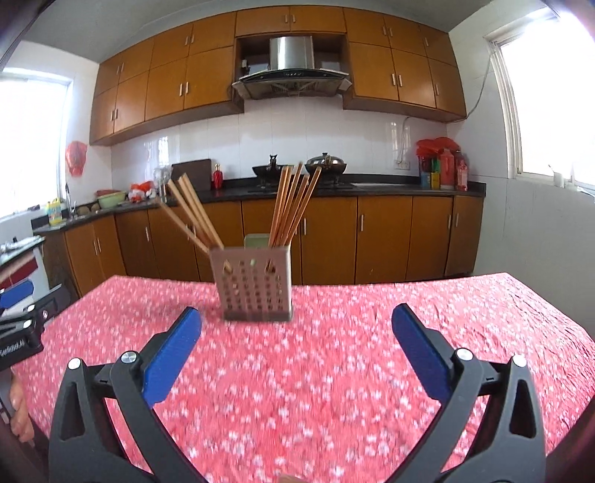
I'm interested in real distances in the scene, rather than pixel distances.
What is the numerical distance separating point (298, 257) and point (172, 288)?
1.12m

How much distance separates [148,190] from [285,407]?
2.35m

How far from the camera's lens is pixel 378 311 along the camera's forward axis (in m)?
0.41

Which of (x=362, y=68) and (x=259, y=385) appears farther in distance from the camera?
(x=362, y=68)

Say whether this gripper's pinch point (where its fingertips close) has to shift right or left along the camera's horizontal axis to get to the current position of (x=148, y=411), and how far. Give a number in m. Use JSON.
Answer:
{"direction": "left", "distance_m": 0.043}

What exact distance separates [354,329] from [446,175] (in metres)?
1.86

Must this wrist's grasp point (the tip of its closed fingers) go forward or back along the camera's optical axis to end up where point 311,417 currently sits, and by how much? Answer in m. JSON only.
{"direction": "forward", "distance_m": 0.078}

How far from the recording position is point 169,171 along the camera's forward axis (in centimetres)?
186.7

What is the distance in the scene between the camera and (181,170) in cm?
188.6

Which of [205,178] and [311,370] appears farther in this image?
[205,178]

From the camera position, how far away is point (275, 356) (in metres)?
0.32

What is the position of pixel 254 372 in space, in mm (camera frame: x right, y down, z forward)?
(-59, 183, 280)

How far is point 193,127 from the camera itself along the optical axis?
1.84 metres

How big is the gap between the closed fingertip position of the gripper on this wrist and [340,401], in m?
0.19

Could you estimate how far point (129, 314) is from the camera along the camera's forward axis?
0.39m

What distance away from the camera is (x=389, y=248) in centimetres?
157.2

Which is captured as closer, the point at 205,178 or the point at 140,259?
the point at 140,259

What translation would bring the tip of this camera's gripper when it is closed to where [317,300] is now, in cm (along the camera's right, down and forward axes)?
(4.0, 8.6, 33.9)

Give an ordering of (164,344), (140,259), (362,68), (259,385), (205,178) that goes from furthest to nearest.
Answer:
(205,178) > (140,259) > (362,68) > (259,385) > (164,344)

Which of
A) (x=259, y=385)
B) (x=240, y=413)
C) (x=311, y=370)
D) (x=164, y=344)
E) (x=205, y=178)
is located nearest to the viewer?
(x=164, y=344)

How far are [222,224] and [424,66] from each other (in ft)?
7.12

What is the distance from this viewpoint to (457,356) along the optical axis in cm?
6.0

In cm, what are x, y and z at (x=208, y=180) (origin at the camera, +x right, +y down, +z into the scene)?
(-80.1, -55.7, 191.9)

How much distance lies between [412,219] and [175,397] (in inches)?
65.83

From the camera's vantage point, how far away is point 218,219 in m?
1.50

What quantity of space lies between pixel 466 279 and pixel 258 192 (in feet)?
4.37

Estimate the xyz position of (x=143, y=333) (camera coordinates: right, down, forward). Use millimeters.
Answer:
(-288, 173, 336)
